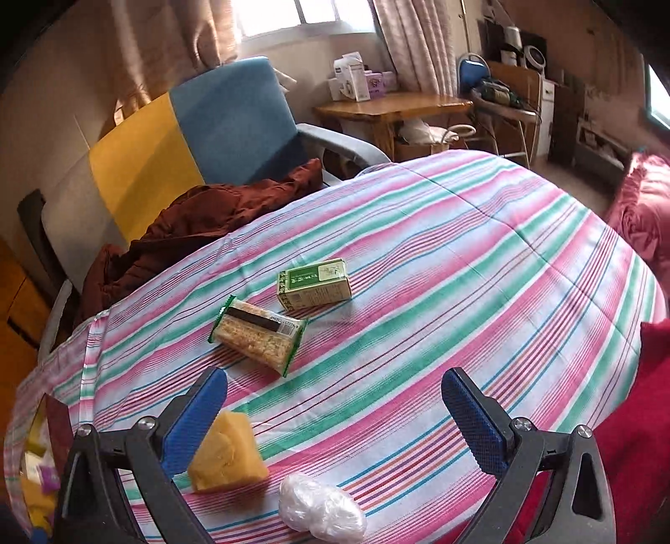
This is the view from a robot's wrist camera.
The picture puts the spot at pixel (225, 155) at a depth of 717 millimetres.
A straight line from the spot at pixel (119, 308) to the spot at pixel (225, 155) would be 615 millimetres long.
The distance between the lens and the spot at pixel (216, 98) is 610 millimetres.
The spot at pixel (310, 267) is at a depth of 258 millimetres.
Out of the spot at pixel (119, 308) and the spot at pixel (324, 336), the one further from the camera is the spot at pixel (119, 308).
